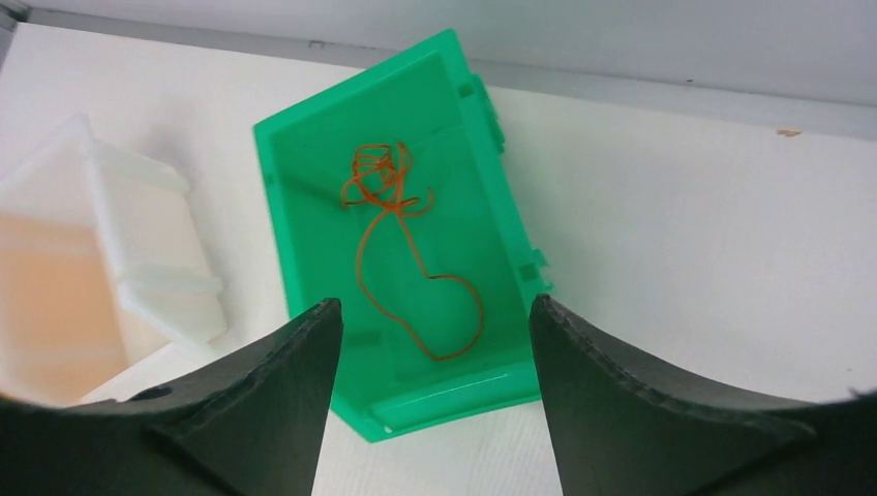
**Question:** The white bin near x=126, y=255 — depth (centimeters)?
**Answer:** Around 26.3 centimeters.

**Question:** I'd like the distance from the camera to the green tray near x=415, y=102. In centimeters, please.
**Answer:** Around 24.4 centimeters.

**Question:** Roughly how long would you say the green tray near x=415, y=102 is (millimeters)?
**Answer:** Around 179 millimeters.

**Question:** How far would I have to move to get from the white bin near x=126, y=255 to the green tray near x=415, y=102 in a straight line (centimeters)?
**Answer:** Around 19.3 centimeters.

